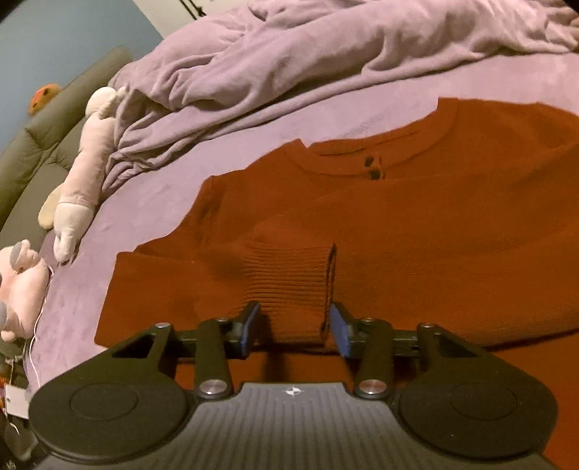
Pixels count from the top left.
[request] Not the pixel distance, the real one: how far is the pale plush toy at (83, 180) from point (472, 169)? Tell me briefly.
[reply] approx 903 millimetres
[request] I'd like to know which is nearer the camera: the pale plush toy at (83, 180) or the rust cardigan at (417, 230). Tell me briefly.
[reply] It's the rust cardigan.
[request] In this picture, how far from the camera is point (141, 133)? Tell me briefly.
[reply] Looks like 576 millimetres.
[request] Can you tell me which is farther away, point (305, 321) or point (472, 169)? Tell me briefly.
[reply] My answer is point (472, 169).
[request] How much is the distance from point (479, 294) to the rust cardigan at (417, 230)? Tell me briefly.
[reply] It's about 58 millimetres.
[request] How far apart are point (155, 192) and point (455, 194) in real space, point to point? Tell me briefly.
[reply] About 509 millimetres.
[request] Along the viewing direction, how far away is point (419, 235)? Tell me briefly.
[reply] About 159 millimetres.
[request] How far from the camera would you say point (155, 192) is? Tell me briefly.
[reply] Somewhere near 482 millimetres.
